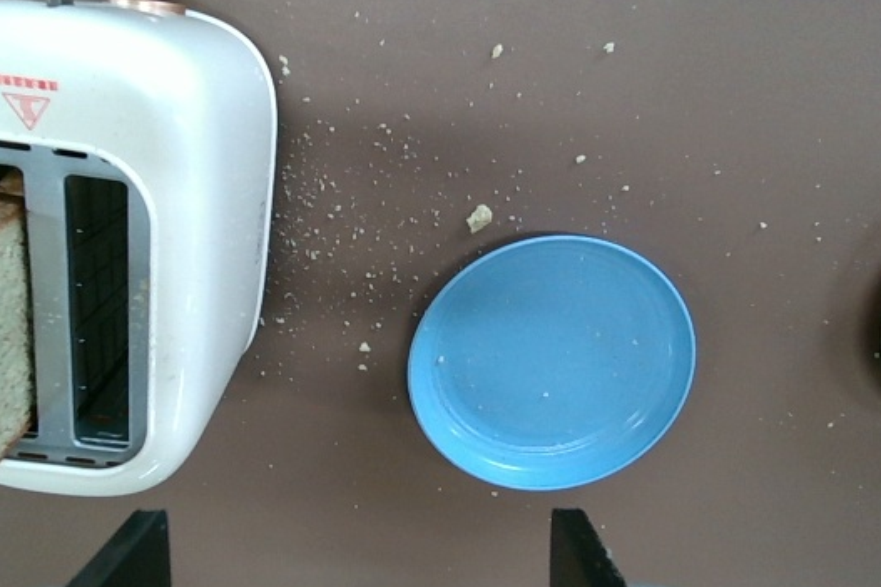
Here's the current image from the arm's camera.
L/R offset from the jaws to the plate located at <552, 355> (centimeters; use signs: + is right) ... +11.5
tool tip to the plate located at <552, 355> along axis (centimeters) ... 29.5
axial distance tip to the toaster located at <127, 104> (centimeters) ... 9.0
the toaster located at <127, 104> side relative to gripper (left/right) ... left
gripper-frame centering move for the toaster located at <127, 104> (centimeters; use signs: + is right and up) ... (-9.4, +12.0)
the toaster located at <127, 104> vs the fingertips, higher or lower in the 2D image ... higher
